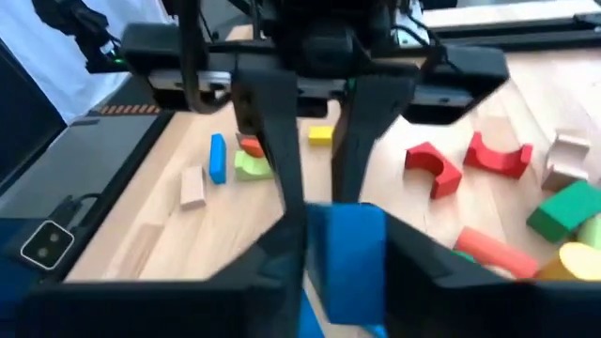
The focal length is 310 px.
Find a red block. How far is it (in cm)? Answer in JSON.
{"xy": [424, 159], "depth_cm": 36.0}
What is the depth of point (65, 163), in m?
1.773
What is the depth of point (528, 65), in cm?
48.0
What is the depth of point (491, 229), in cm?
31.0
